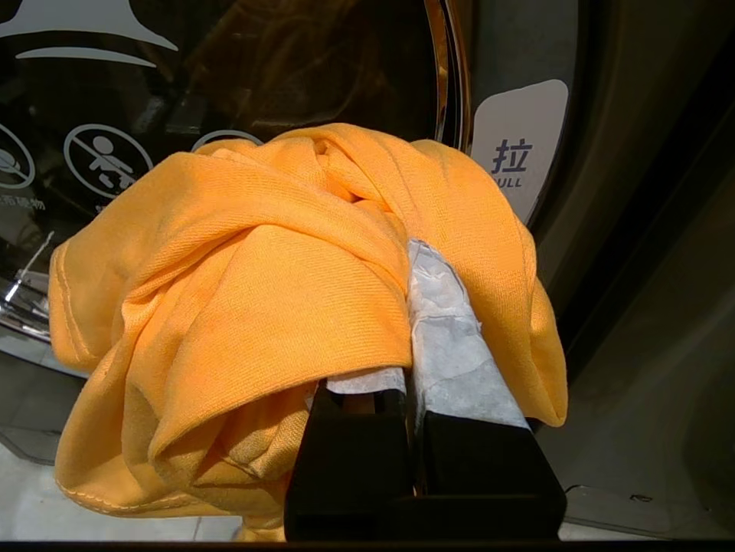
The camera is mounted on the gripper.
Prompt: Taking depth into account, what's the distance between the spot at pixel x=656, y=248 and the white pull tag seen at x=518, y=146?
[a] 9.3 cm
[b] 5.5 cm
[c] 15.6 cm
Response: [c]

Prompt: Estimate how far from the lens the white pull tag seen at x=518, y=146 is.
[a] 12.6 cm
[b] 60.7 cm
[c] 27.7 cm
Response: [c]

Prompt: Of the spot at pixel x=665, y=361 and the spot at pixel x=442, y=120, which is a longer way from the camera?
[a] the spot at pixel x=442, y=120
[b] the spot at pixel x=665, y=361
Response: [b]

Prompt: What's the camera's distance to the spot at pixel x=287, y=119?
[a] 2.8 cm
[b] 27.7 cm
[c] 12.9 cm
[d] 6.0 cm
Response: [b]

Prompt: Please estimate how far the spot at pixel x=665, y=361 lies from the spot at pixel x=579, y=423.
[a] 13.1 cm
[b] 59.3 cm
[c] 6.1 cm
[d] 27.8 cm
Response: [a]

